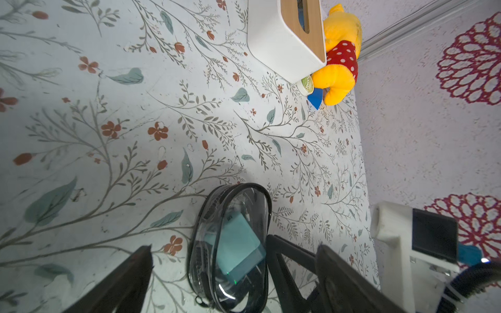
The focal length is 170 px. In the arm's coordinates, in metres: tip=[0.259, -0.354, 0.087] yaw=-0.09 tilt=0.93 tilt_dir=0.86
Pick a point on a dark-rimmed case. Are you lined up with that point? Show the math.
Dark-rimmed case: pixel (230, 243)
Going straight down, the gripper lands at: (184, 234)
Error right in the image ≈ 0.027 m
Error up in the image ≈ -0.006 m
Image right, in the arm's axes = (cos(yaw), sin(yaw)) = (cos(-0.09), sin(-0.09)) = (0.996, -0.090)
Image up, in the arm's axes = (-sin(yaw), cos(yaw)) = (0.090, 0.996)
Move = error right × image right + error up × image up = 0.027 × (0.996, -0.090) + (-0.006) × (0.090, 0.996) = (0.026, -0.008) m
New position = tip + move = (0.259, -0.354) + (0.026, -0.008) = (0.285, -0.362) m
Distance to move = √(0.026² + (-0.008)²) = 0.027 m
Lined up (within 0.02 m)? 0.027 ≥ 0.02, so no
